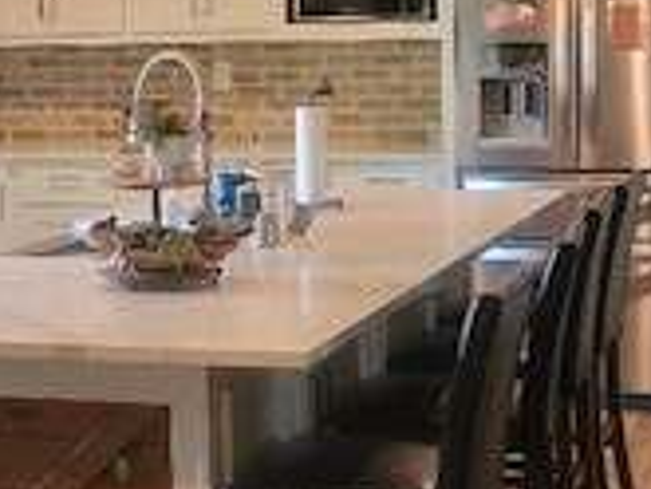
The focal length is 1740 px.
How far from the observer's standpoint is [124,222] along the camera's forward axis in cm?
379

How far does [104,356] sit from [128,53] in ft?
14.9

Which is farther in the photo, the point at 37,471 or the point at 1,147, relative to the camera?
the point at 1,147

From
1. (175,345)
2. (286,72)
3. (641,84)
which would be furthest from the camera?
(286,72)

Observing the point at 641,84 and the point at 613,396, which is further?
the point at 641,84

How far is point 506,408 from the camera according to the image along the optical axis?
3372 millimetres

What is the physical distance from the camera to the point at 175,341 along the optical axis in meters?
2.98

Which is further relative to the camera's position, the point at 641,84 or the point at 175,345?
the point at 641,84

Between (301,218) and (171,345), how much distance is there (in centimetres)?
144

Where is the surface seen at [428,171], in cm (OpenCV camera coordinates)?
(38, -28, 655)

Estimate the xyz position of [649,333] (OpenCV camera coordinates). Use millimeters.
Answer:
(1148, 311, 6289)

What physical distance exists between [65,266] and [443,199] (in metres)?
1.55

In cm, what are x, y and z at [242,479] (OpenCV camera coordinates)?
(-15, 42, 318)

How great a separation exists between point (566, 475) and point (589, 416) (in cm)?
32

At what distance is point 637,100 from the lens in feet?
20.0

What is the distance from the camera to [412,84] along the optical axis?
7.08m

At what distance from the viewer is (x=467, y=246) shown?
4080 millimetres

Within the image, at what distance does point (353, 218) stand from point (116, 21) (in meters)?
2.75

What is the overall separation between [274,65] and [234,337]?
14.2 feet

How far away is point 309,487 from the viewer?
10.3 feet

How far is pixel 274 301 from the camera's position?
132 inches

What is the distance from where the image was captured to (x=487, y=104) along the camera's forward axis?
6.31 metres

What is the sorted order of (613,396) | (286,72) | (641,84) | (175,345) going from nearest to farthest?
(175,345) → (613,396) → (641,84) → (286,72)
